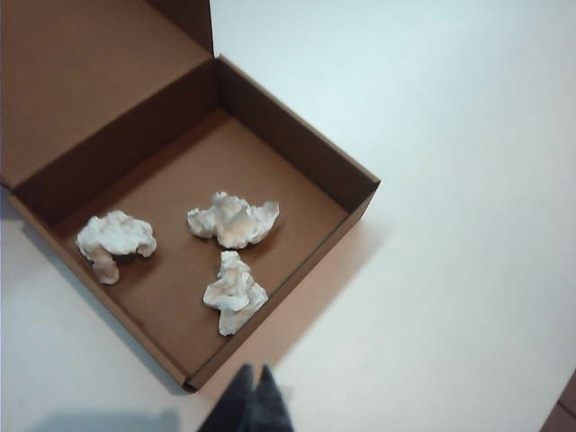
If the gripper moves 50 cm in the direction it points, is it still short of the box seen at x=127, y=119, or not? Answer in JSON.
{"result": false}
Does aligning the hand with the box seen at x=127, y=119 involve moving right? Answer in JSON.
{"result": false}
